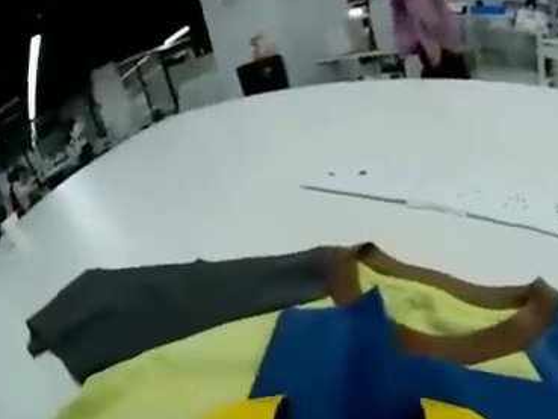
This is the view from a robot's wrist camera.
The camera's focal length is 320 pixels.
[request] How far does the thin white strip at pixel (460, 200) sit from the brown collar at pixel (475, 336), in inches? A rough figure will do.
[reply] ~6 in
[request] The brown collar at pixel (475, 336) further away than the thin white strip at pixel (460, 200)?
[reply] No
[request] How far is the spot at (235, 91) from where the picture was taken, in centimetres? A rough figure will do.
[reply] ~297 cm
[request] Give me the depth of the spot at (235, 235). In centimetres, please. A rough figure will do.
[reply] ~30 cm
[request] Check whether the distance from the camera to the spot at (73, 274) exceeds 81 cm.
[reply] No
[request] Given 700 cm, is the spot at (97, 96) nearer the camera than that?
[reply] Yes
